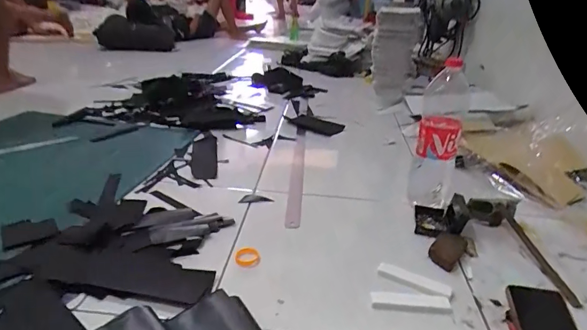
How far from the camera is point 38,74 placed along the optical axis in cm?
222.5

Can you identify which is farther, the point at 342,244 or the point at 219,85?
the point at 219,85

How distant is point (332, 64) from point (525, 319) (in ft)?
5.693

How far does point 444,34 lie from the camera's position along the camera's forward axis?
2068 mm

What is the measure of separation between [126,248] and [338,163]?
33.72 inches

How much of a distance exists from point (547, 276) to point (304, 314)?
427mm

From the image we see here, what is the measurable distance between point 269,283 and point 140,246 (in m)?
0.239

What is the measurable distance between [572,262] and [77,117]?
51.60 inches

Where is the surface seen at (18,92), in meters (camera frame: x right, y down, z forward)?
(-0.969, -0.257, 1.445)

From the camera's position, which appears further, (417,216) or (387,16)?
(387,16)

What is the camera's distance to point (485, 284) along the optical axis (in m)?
0.678

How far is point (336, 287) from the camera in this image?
641mm

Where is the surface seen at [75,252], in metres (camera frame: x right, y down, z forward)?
(-0.365, 0.147, 0.688)

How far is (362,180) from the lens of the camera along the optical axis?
4.875ft

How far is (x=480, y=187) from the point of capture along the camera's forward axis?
3.443 feet

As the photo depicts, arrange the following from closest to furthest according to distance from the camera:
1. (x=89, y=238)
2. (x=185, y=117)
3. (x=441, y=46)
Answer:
1. (x=89, y=238)
2. (x=185, y=117)
3. (x=441, y=46)

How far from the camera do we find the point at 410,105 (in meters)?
1.459

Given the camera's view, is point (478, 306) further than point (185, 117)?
No

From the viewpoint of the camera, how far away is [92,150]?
1170 mm

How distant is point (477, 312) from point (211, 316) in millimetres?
391

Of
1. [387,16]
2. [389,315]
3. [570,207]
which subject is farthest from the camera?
[387,16]

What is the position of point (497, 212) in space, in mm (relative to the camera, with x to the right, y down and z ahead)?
(409, 95, 822)

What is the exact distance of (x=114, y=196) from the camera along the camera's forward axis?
86.5cm
